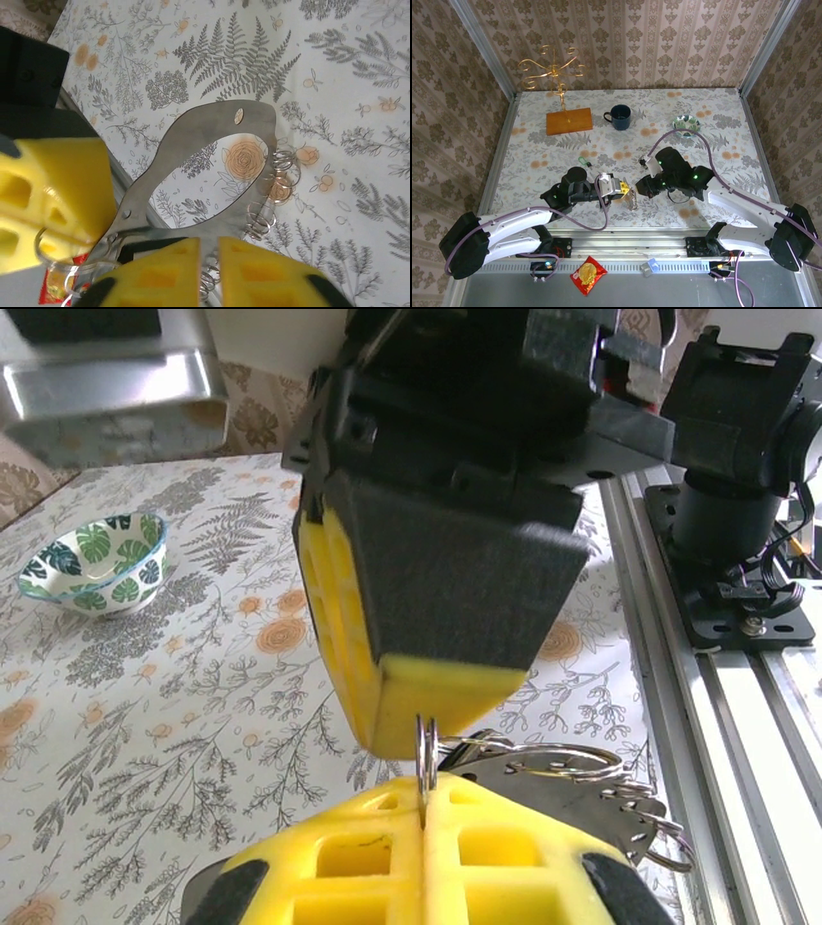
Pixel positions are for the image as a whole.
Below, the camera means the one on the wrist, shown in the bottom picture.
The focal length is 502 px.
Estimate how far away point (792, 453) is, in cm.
27.8
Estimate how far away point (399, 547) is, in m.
0.095
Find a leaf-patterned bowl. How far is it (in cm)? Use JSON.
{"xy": [97, 559], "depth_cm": 46.7}
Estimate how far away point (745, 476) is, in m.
0.292
